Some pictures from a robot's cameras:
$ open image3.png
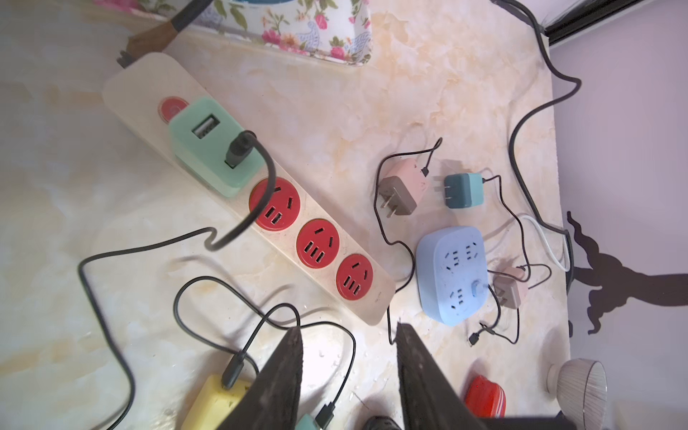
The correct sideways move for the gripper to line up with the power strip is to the left.
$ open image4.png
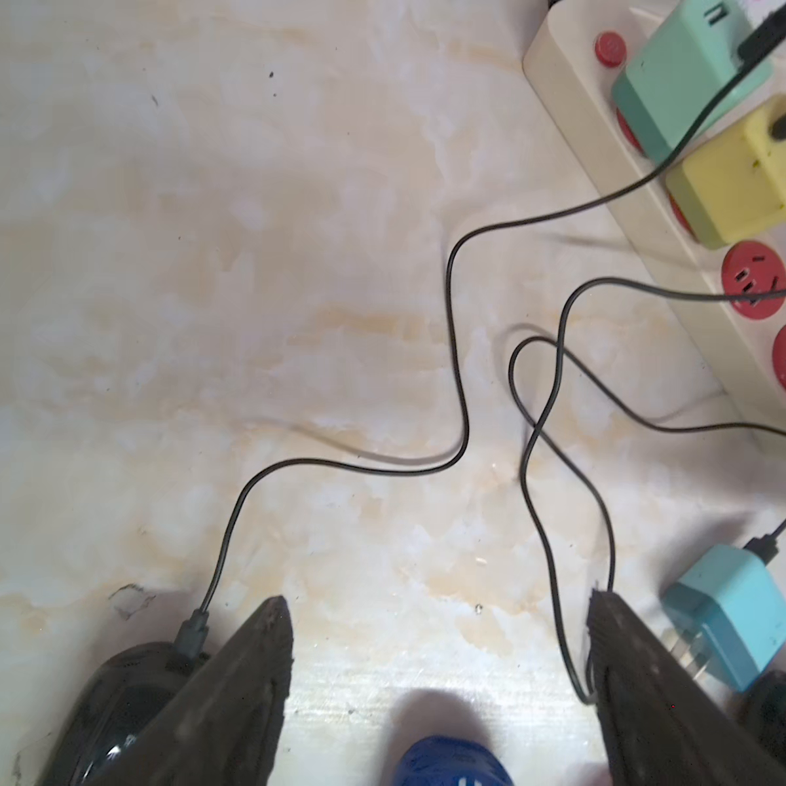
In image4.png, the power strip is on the right.
